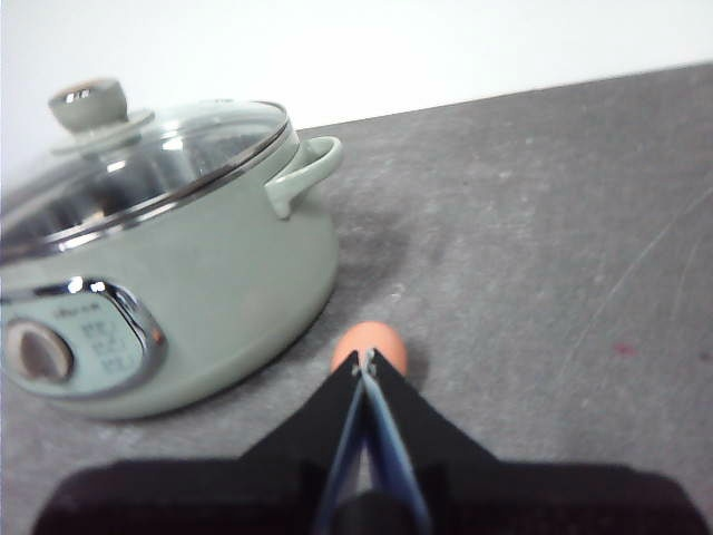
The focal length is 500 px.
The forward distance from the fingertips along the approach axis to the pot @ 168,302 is 13.6 centimeters.
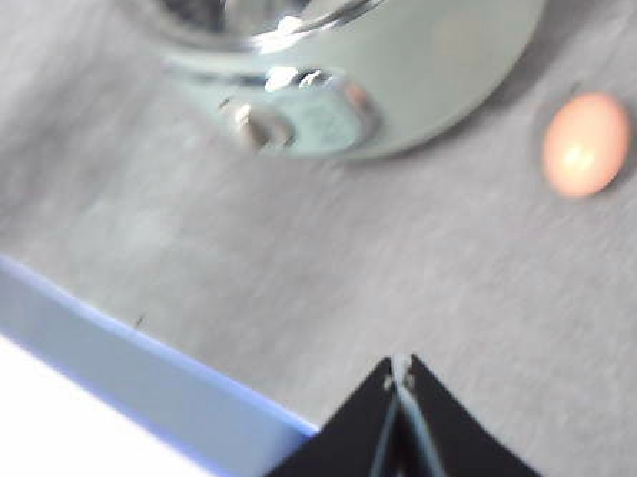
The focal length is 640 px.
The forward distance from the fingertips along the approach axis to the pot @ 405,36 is 21.5 centimeters.
